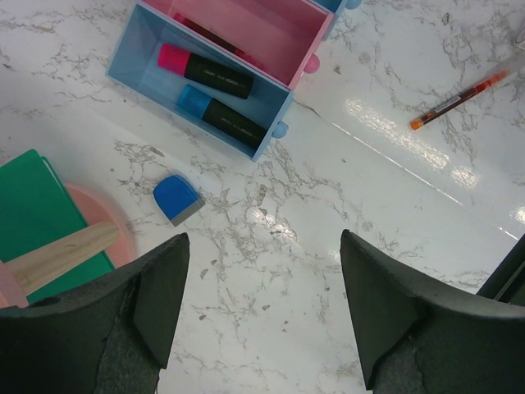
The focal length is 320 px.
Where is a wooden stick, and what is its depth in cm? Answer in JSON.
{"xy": [38, 267], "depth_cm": 25.6}
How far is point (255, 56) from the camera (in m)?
0.359
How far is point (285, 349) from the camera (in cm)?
42.9
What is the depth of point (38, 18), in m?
0.364
